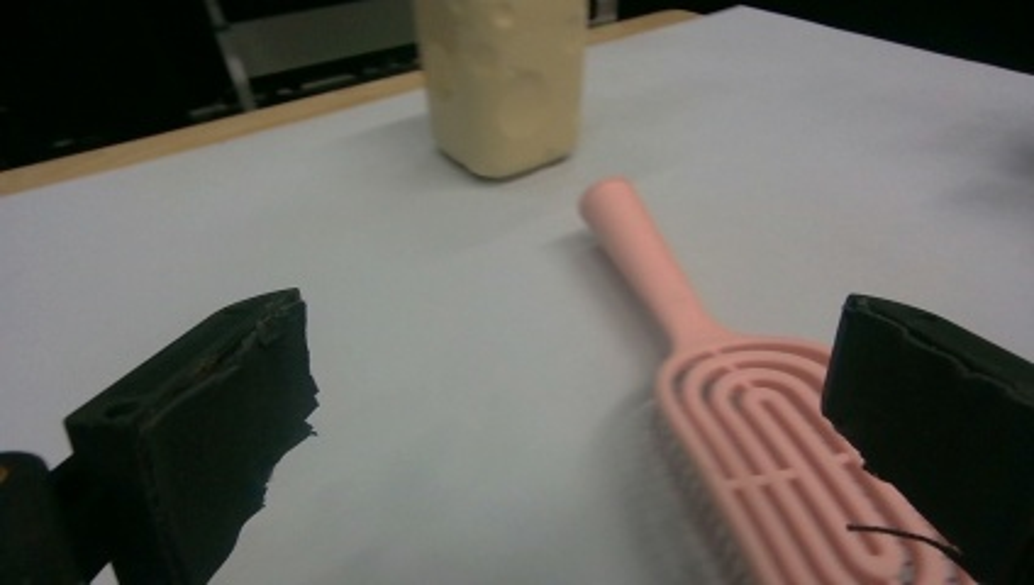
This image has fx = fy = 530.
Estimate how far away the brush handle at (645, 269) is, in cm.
24.9
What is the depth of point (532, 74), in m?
0.30
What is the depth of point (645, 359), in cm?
22.9
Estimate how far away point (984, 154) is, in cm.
35.4
